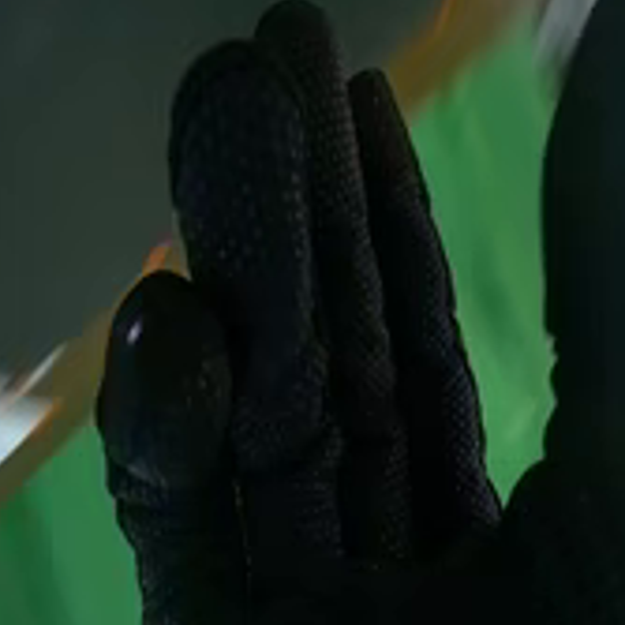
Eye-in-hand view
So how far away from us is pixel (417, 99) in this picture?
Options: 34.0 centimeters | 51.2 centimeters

51.2 centimeters

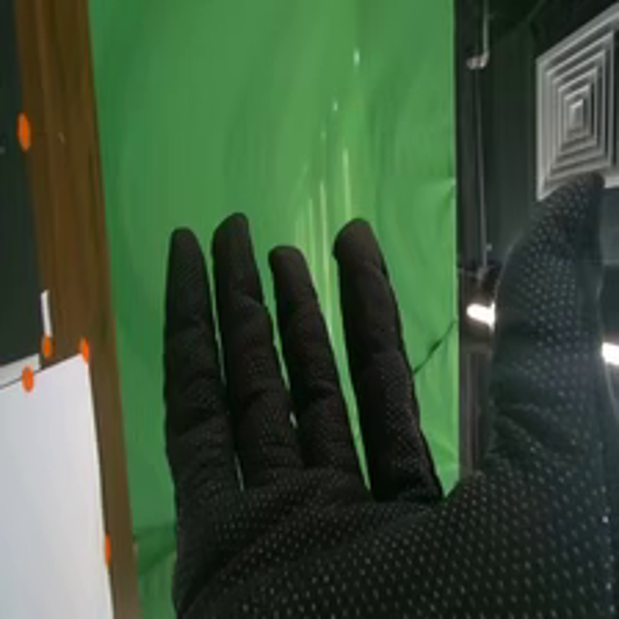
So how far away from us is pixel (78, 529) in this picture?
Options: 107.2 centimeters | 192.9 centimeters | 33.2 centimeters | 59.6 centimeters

33.2 centimeters

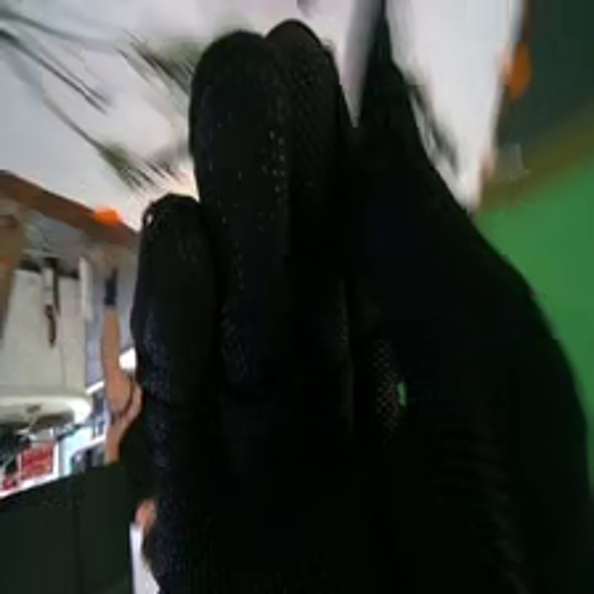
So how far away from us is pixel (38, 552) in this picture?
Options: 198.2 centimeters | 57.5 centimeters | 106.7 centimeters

57.5 centimeters

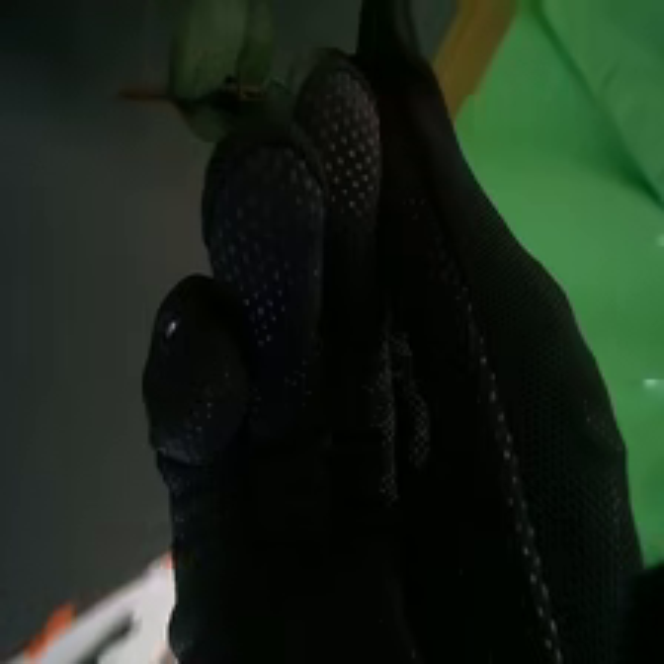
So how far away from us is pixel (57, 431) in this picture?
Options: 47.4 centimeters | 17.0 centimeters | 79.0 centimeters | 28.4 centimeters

17.0 centimeters

